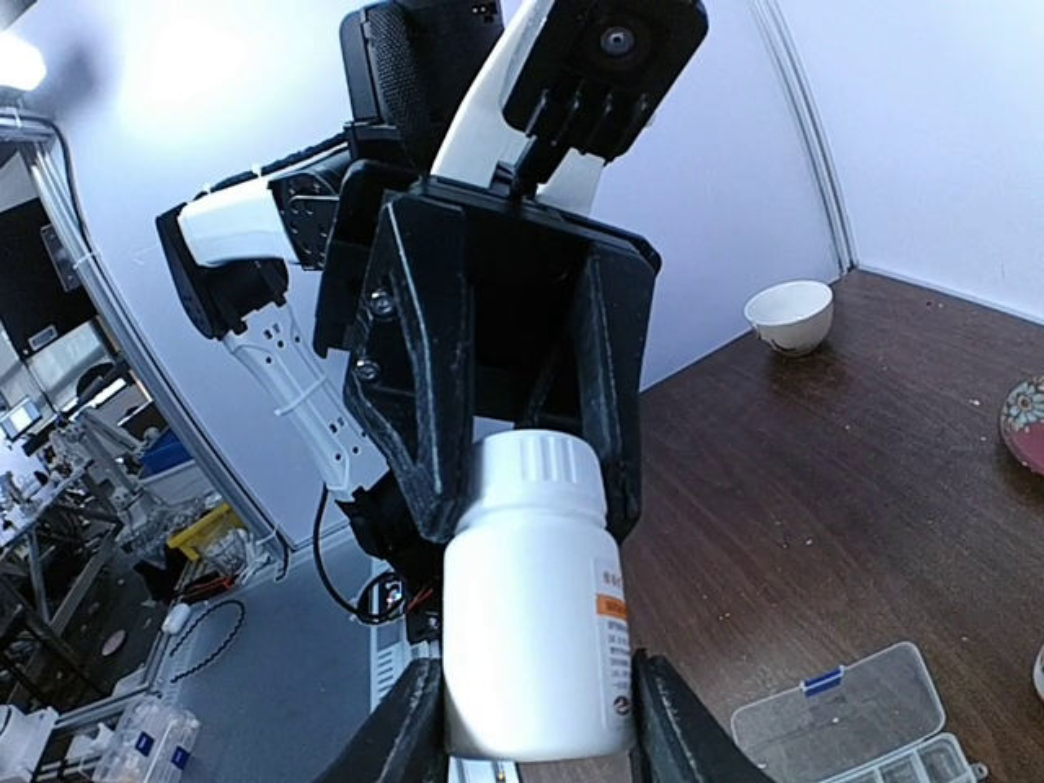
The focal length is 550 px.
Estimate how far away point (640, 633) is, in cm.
41.4
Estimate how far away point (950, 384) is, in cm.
46.1
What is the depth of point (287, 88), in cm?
56.6
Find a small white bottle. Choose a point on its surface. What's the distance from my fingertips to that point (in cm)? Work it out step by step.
Where the fingertips would meet: pixel (538, 683), depth ~ 9.2 cm
Small white bottle: pixel (534, 610), depth ~ 8.1 cm
Ahead = object depth - fingertip depth = 8.1 - 9.2 = -1.1 cm
Right of the fingertips ~ -0.1 cm
Down from the fingertips ~ -2.0 cm
Total distance = sqrt(ahead**2 + right**2 + down**2) = sqrt((-1.1)**2 + (-0.1)**2 + (-2.0)**2) = 2.3 cm
